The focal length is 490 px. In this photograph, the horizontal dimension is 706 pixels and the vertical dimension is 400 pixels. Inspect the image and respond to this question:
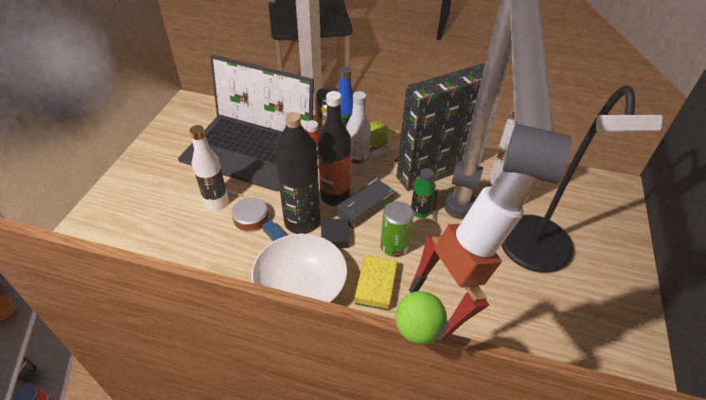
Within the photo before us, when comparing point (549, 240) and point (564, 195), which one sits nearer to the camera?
point (549, 240)

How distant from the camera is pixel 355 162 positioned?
1.27 meters

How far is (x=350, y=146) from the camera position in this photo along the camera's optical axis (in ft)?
3.67

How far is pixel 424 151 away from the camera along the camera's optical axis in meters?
1.18

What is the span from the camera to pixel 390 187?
127.6cm

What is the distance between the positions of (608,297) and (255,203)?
0.81 metres

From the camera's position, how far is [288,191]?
3.487 ft

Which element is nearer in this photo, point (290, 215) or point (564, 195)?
point (290, 215)

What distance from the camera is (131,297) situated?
96.9cm

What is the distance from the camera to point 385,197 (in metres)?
1.20

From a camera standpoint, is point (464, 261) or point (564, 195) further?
point (564, 195)

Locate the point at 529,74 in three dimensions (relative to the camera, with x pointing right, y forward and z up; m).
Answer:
(0.221, 0.621, 0.157)

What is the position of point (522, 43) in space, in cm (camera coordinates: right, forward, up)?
(22.8, 66.7, 21.0)

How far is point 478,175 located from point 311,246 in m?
0.41

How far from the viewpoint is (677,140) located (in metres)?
1.15

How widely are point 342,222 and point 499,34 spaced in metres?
0.53

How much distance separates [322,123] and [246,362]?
66.9cm
